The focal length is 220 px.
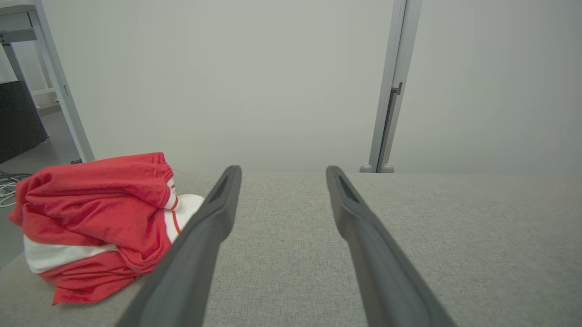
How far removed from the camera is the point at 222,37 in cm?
60.6

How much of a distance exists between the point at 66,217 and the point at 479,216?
492 mm

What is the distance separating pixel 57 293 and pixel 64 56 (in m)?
0.779

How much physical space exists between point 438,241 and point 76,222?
1.288ft

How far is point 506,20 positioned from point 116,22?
3.412ft

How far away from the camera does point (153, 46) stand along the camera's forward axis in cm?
62.3

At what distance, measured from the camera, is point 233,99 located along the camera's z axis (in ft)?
2.214

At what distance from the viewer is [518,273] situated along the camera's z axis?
0.223 metres

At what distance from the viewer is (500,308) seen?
0.192m

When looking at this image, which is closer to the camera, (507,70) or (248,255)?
(248,255)

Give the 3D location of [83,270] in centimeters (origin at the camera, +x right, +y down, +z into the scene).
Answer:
(-19.9, 10.8, 20.6)

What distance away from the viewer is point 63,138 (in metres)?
1.699

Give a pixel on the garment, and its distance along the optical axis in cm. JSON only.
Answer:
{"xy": [95, 218], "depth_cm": 21.3}

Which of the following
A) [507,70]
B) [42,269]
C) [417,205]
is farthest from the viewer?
[507,70]

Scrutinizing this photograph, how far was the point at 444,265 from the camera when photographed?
0.773 feet

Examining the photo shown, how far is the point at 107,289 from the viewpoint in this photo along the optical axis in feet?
0.694

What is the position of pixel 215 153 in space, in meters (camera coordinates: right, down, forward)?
(-0.251, -0.014, 0.757)

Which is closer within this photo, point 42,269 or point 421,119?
point 42,269
